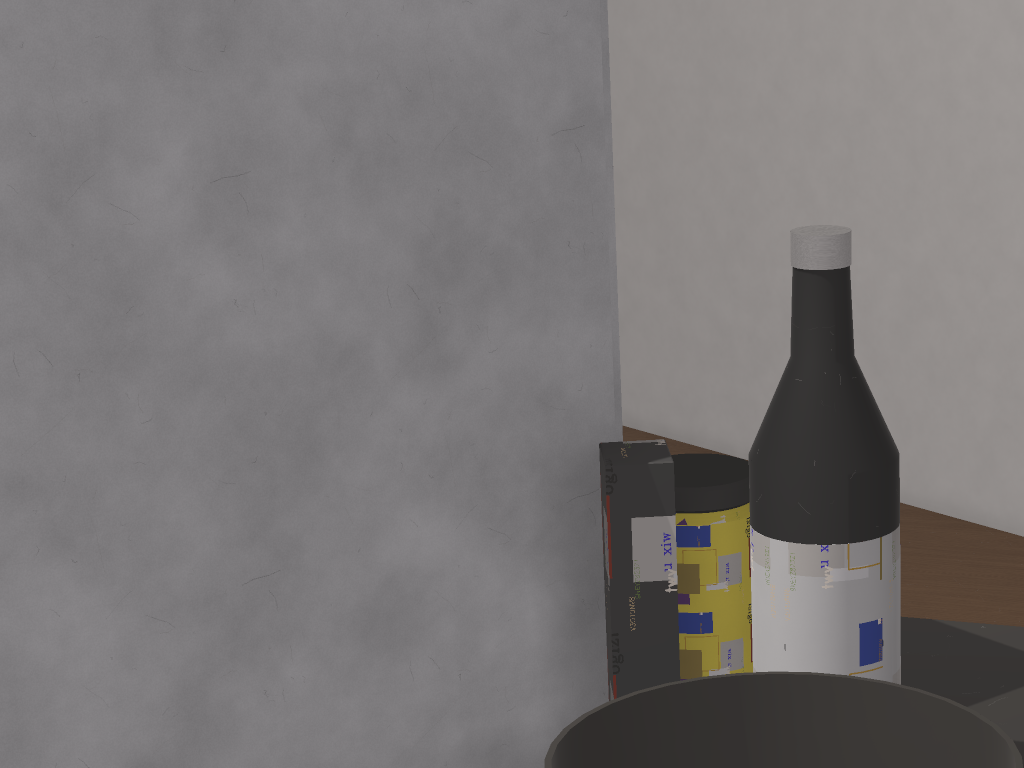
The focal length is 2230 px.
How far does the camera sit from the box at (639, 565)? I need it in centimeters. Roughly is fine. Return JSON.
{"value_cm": 116}
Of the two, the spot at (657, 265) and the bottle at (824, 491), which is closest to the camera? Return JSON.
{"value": "bottle at (824, 491)"}
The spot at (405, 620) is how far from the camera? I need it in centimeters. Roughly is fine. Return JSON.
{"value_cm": 114}
